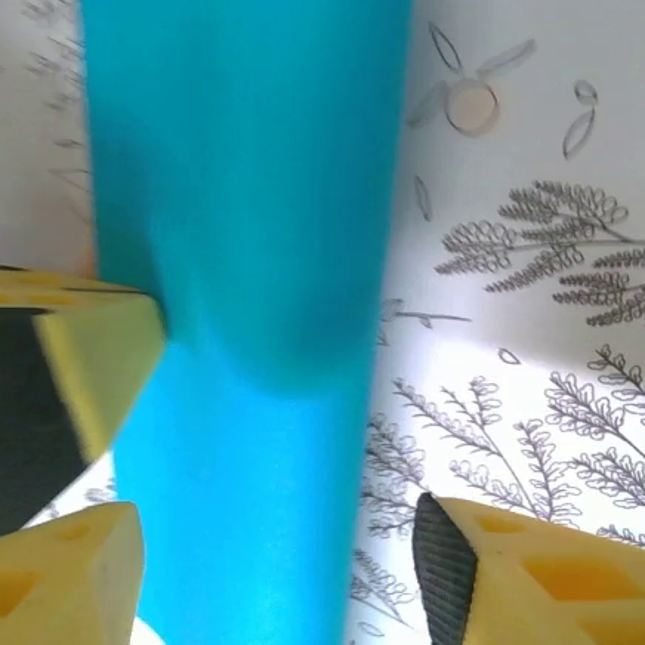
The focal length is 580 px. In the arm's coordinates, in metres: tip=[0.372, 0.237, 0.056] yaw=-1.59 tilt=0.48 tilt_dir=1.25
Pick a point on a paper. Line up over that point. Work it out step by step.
Paper: pixel (259, 246)
Going straight down, the gripper lands at: (361, 417)
Offset right in the image ≈ -0.023 m
Offset up in the image ≈ 0.037 m
Image right, in the arm's axes = (cos(yaw), sin(yaw)) = (cos(-1.59), sin(-1.59)) = (-0.019, -1.000)
Image up, in the arm's axes = (-sin(yaw), cos(yaw)) = (1.000, -0.019)
Move = offset right * image right + offset up * image up = -0.023 * (-0.019, -1.000) + 0.037 * (1.000, -0.019) = (0.037, 0.022) m
Goal = tip + move = (0.372, 0.237) + (0.037, 0.022) = (0.409, 0.259) m
Distance to move = sqrt(0.037^2 + 0.022^2) = 0.043 m
Lined up to begin with (within 0.02 m)? 0.043 >= 0.02, so no
